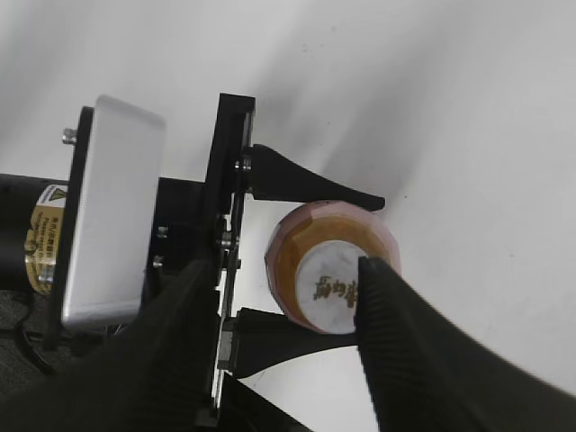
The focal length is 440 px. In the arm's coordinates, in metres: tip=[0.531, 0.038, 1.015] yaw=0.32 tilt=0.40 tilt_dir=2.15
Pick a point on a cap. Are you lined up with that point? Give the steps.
Cap: pixel (335, 290)
Where the gripper would land: (292, 273)
Offset right in the picture ≈ 0.014 m
Offset up in the picture ≈ -0.005 m
Picture right, in the arm's axes = (cos(yaw), sin(yaw)) = (cos(0.32), sin(0.32)) = (0.949, 0.315)
Picture up, in the arm's axes = (-sin(yaw), cos(yaw)) = (-0.315, 0.949)
Move = offset right × picture right + offset up × picture up = 0.014 × (0.949, 0.315) + (-0.005) × (-0.315, 0.949) = (0.015, 0.000) m
Target = tip + move = (0.531, 0.038) + (0.015, 0.000) = (0.546, 0.038) m
Length of the move = √(0.015² + 0.000²) = 0.015 m
Lined up (within 0.02 m)? 0.015 < 0.02, so yes
